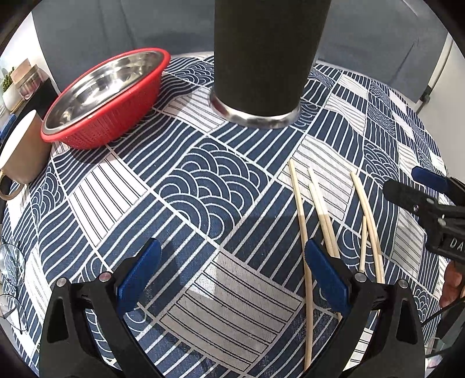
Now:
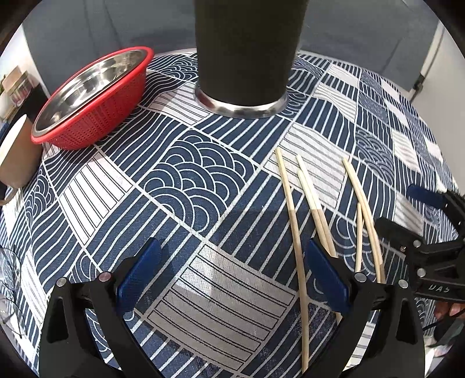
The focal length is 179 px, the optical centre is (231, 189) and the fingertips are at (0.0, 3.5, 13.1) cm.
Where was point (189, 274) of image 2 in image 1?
[203, 280]
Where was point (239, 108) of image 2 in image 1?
[253, 117]
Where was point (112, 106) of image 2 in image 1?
[128, 108]
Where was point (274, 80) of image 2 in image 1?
[290, 90]
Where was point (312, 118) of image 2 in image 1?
[324, 130]
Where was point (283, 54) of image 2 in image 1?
[300, 63]
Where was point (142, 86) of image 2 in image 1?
[157, 89]
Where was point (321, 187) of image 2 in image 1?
[330, 200]
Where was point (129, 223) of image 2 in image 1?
[144, 228]
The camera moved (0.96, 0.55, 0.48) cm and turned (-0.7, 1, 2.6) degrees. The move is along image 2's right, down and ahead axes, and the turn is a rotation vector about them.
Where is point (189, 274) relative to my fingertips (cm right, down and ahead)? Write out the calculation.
In image 1: (203, 280)
Lens distortion: too large to triangulate
Depth ≈ 10.6 cm
Right of the camera ≈ -2.8 cm
Down from the camera ≈ 5.6 cm
From the fingertips = (right, down, depth) - fingertips = (-2.8, 5.6, 10.6) - (0.0, 3.5, 13.1) = (-2.8, 2.1, -2.5) cm
Between the fingers? maybe
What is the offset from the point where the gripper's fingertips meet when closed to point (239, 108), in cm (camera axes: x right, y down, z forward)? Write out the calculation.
In image 1: (253, 117)
Lens distortion: small
Corrected for the turn = (253, 117) rotated by (0.7, -1, -2.6) degrees = (247, 114)
Parallax in x = 247 - 239 = 8 px, too small to triangulate
Depth ≈ 17.0 cm
Right of the camera ≈ 0.8 cm
Down from the camera ≈ -8.3 cm
From the fingertips = (right, down, depth) - fingertips = (0.8, -8.3, 17.0) - (0.0, 3.5, 13.1) = (0.8, -11.8, 3.9) cm
Between the fingers? no
